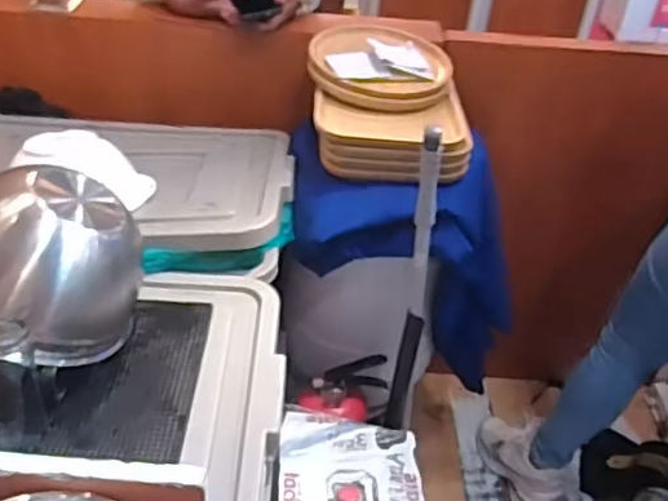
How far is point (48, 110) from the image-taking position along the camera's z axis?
151.4 centimetres

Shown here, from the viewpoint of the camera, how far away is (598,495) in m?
1.684

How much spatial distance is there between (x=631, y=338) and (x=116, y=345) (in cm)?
93.5

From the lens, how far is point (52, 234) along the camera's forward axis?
806 mm

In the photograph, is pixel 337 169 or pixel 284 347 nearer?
pixel 337 169

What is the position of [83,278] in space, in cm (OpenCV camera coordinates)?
(-29.1, 3.4, 81.4)

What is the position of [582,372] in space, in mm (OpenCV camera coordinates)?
(502, 255, 1476)

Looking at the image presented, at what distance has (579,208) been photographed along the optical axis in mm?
1602

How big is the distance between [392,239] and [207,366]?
38.8 centimetres

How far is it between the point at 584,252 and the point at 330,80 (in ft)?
2.429

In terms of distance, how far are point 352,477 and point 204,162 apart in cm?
59.4

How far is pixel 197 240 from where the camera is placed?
96.5cm

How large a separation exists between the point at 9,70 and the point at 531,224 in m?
1.161

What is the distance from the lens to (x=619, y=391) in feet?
4.584

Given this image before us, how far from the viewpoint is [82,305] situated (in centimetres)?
81.9

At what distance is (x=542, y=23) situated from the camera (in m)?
2.442

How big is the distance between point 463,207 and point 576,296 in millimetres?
567

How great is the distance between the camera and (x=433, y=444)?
1.827 metres

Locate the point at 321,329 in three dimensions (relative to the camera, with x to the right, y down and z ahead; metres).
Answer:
(-0.029, 0.159, 1.387)
